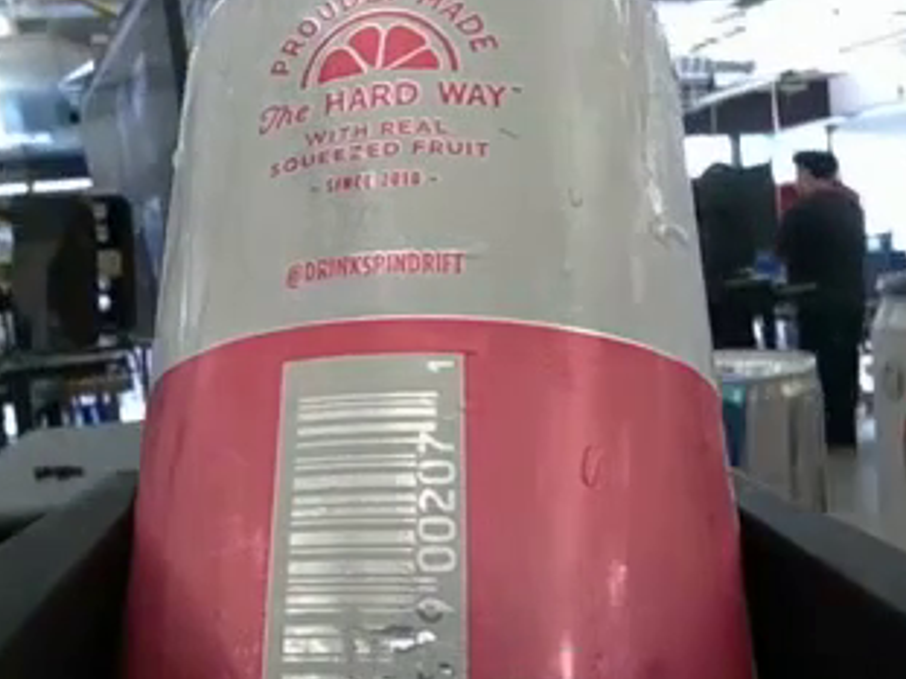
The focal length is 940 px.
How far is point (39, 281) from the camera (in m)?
0.315
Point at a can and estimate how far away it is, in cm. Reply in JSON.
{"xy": [438, 400], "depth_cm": 8.1}
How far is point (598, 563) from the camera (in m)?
0.077
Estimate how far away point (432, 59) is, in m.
0.095
